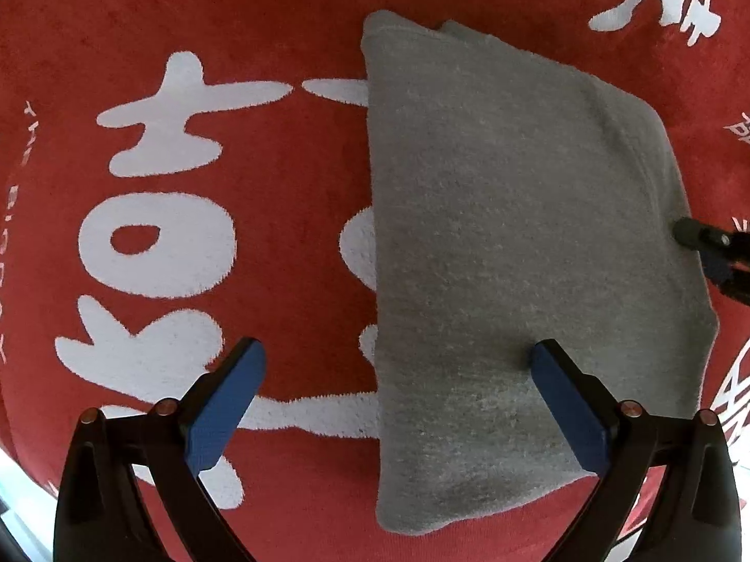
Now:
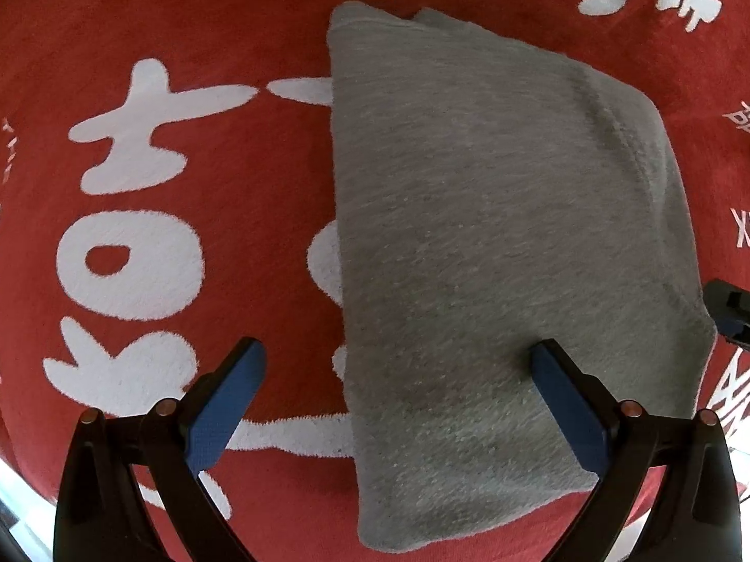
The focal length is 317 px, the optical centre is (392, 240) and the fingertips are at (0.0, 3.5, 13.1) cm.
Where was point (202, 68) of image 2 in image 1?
[238, 63]
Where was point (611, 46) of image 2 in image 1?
[617, 60]
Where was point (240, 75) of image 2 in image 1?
[276, 73]
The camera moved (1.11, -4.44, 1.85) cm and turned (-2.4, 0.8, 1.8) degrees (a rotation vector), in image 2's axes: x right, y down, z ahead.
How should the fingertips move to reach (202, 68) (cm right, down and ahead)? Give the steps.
Match in image 1: (238, 63)
Lens distortion: too large to triangulate
Depth ~ 13.8 cm
Right of the camera ~ -10.9 cm
Down from the camera ~ -10.0 cm
Offset = (right, down, depth) - fingertips = (-10.9, -10.0, 13.8) - (0.0, 3.5, 13.1) = (-10.9, -13.5, 0.7) cm
Is that point where the fingertips would close? no
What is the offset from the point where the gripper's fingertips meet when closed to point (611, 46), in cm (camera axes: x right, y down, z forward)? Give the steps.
Match in image 1: (617, 60)
Lens distortion: too large to triangulate
Depth ~ 14.0 cm
Right of the camera ~ 14.4 cm
Down from the camera ~ -12.8 cm
Offset = (right, down, depth) - fingertips = (14.4, -12.8, 14.0) - (0.0, 3.5, 13.1) = (14.4, -16.3, 0.9) cm
Is that point where the fingertips would close? no
